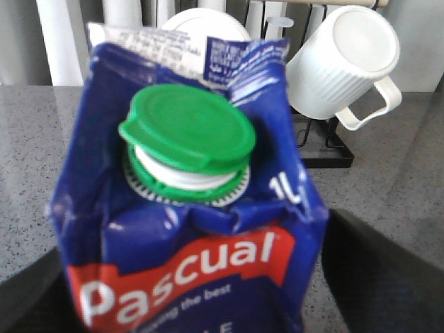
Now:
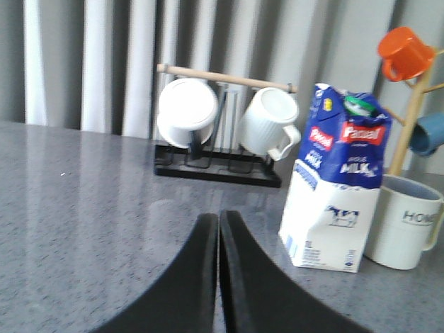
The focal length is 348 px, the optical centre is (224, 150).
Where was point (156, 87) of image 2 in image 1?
[149, 9]
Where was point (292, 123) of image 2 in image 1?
[388, 74]
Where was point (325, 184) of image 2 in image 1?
out of view
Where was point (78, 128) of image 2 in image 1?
[48, 83]
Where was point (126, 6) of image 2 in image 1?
out of view
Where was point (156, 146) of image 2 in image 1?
hidden
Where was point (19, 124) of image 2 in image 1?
out of view
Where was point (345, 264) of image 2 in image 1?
out of view
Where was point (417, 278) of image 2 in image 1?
out of view
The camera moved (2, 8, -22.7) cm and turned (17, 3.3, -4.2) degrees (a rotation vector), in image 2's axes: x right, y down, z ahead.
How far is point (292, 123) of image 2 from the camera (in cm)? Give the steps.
Same point in image 1: (388, 74)
Lens distortion: small
Without the rotation = (388, 74) rotated by (-17, -3.3, 4.2) degrees = (363, 190)
Disparity in x = 363 - 292 = 71 px
Pixels from centre = 363 - 224 = 139 px
Depth = (focal length × move right - pixels from centre × move ahead) / disparity = (348 × 2 - 139 × (-22.7)) / 71 = (696 - (-3155.3)) / 71 = 3851.3 / 71 = 54.2 cm
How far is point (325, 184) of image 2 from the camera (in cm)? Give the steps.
Same point in image 1: out of view, so can't triangulate
Depth ≈ 36.3 cm
